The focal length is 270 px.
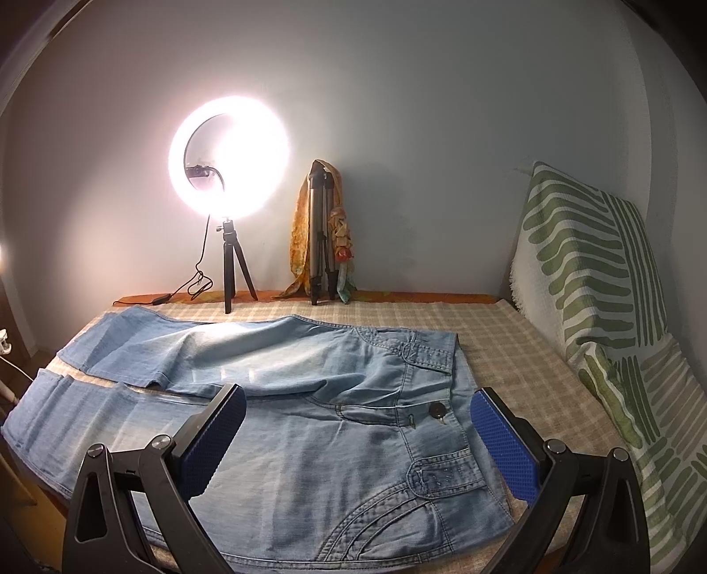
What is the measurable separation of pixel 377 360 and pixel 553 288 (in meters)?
0.483

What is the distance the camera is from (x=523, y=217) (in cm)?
62.9

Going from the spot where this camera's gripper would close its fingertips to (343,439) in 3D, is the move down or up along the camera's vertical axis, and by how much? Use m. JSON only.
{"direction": "down", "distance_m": 0.125}

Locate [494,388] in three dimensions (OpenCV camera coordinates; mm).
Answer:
(226, 137, 390)

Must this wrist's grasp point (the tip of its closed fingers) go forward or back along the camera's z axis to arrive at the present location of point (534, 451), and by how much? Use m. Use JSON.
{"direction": "back", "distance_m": 0.067}

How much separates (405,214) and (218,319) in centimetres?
49.5

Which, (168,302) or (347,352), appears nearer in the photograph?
(347,352)

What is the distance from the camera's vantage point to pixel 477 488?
0.229 metres

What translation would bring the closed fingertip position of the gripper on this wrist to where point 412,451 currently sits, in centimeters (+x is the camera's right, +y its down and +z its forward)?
(6.4, 13.3, 15.1)

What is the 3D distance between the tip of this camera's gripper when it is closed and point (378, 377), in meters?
0.266

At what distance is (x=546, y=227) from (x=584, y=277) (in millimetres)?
172

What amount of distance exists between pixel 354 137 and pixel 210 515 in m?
0.698

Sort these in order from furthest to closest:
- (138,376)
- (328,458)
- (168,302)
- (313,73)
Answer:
(168,302) > (313,73) > (138,376) > (328,458)

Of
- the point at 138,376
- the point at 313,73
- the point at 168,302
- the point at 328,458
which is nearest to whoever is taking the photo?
the point at 328,458

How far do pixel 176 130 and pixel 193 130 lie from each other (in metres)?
0.048

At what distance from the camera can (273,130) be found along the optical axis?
47.8 centimetres

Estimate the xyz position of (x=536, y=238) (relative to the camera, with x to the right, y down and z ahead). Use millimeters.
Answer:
(457, -169, 570)

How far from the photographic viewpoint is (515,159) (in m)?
0.555

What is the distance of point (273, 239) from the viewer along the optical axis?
63.2cm

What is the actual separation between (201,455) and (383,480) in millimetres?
244

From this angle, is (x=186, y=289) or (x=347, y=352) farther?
(x=186, y=289)

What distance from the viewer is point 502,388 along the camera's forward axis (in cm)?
38.9

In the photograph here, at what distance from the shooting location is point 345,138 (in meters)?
0.528

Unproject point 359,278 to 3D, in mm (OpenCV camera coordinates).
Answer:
(8, -67, 700)

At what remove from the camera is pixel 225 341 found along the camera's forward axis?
0.433 meters

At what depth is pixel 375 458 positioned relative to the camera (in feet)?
0.906

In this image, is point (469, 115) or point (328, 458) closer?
point (328, 458)
